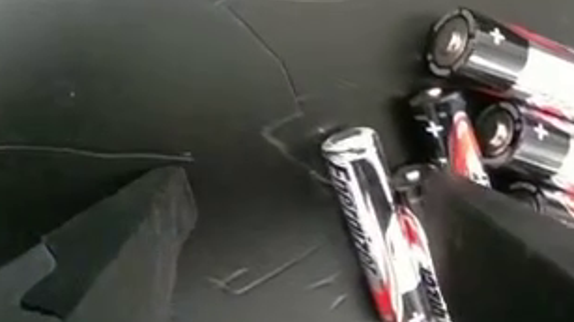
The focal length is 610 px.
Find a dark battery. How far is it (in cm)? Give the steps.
Position in the image: (492, 55)
Edges: (532, 105), (554, 41)
Apparent size = √((554 - 532)² + (105 - 41)²) = 68 px
True size ≈ 1.2 cm
Distance = focal length × true size / apparent size = 610 × 1.2 / 68 = 10.8 cm
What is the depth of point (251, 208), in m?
0.110
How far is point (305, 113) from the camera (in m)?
0.111
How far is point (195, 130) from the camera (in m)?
0.105
